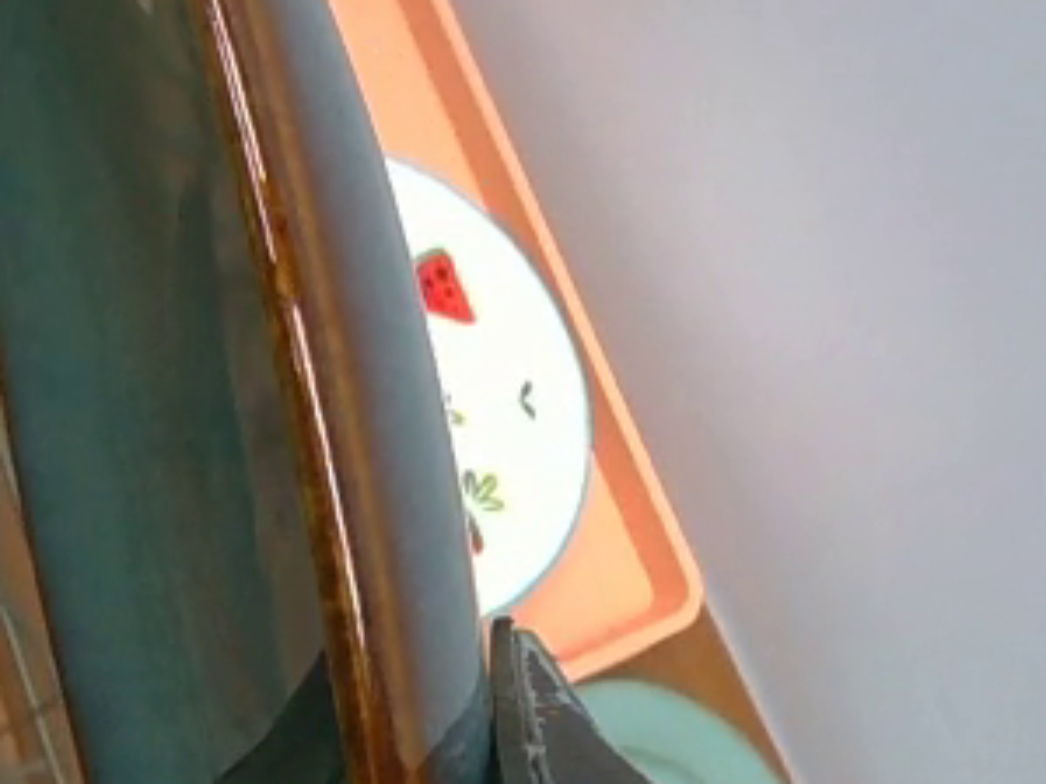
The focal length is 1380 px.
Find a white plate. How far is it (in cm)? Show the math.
Pixel: (509, 362)
Edge pixels: (473, 206), (549, 569)
Size in the image = sqrt((549 - 473)^2 + (569 - 206)^2) = 371 px
True size: about 15.8 cm
Depth = focal length * true size / size in the image = 1380 * 15.8 / 371 = 58.8 cm
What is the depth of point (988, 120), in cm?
47.6
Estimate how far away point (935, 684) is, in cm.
56.8
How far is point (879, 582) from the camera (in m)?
0.57
